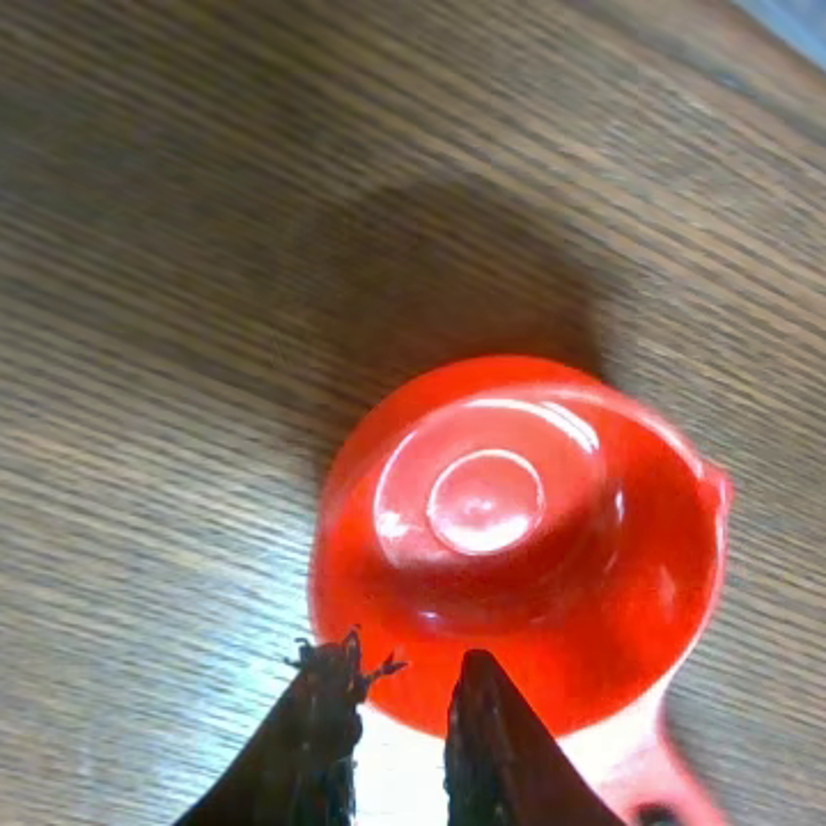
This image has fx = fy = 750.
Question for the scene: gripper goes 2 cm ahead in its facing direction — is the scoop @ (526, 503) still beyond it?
Yes.

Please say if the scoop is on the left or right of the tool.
Right.

